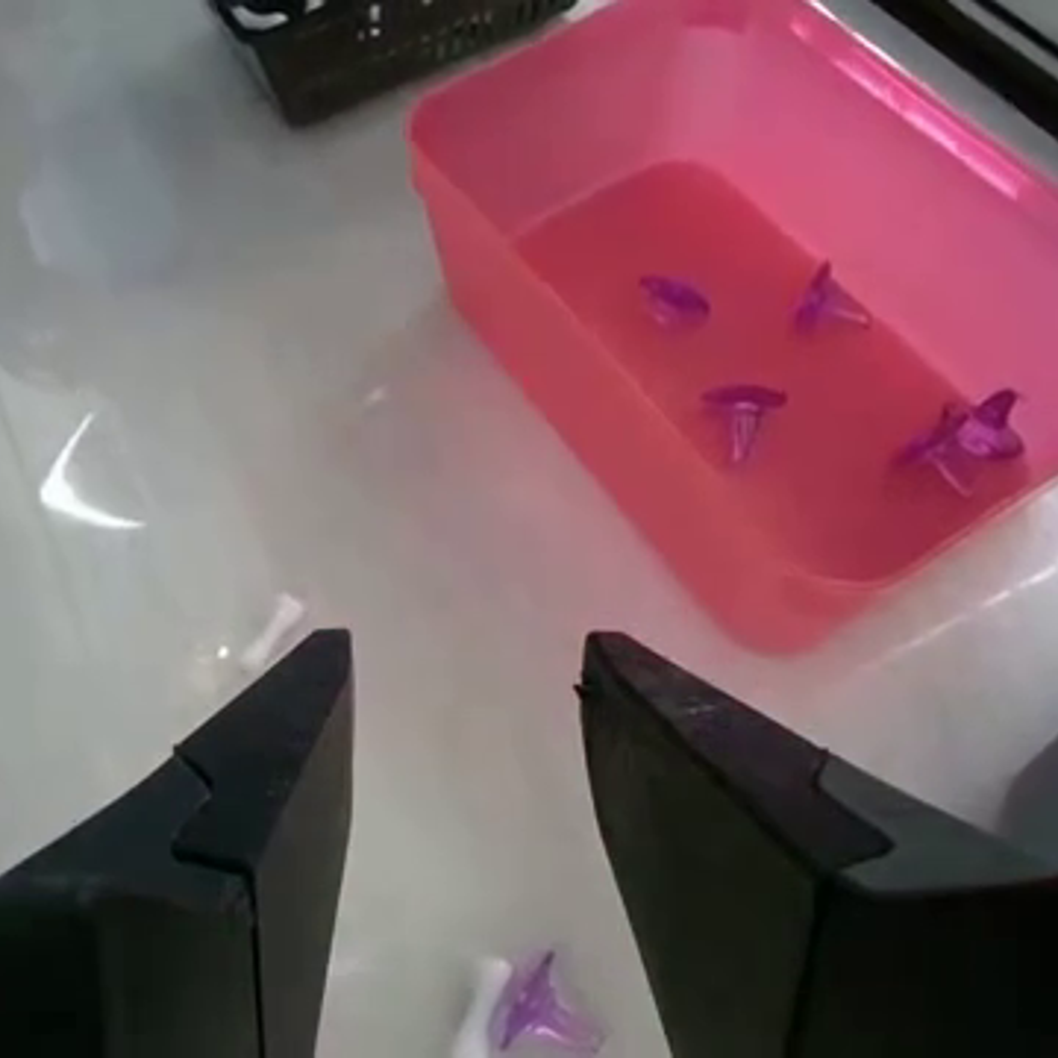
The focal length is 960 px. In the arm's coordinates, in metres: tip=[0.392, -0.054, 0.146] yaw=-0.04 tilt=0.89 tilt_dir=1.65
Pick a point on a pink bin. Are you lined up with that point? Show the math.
Pink bin: at (847, 351)
Where the gripper would land if lowered straight down: (525, 892)
Error right in the image ≈ 0.109 m
Error up in the image ≈ 0.155 m
Image right, in the arm's axes = (cos(yaw), sin(yaw)) = (cos(-0.04), sin(-0.04)) = (0.999, -0.040)
Image up, in the arm's axes = (-sin(yaw), cos(yaw)) = (0.040, 0.999)
Move = error right · image right + error up · image up = 0.109 · (0.999, -0.040) + 0.155 · (0.040, 0.999) = (0.115, 0.150) m
Goal = tip + move = (0.392, -0.054) + (0.115, 0.150) = (0.507, 0.096) m
Length of the move = √(0.115² + 0.150²) = 0.189 m
Lined up (within 0.02 m)? 0.189 ≥ 0.02, so no
